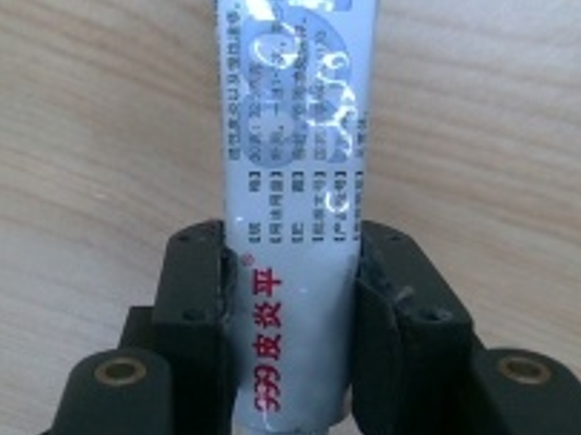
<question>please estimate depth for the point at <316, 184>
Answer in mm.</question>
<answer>88 mm.</answer>
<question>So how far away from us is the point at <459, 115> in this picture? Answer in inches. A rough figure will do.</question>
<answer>5 in.</answer>
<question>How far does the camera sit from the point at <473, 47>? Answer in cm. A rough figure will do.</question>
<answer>14 cm.</answer>
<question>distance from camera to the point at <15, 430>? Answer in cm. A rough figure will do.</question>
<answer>15 cm.</answer>
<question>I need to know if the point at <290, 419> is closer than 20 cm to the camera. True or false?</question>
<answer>True.</answer>
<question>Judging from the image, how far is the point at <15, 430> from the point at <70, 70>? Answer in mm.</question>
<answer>90 mm.</answer>
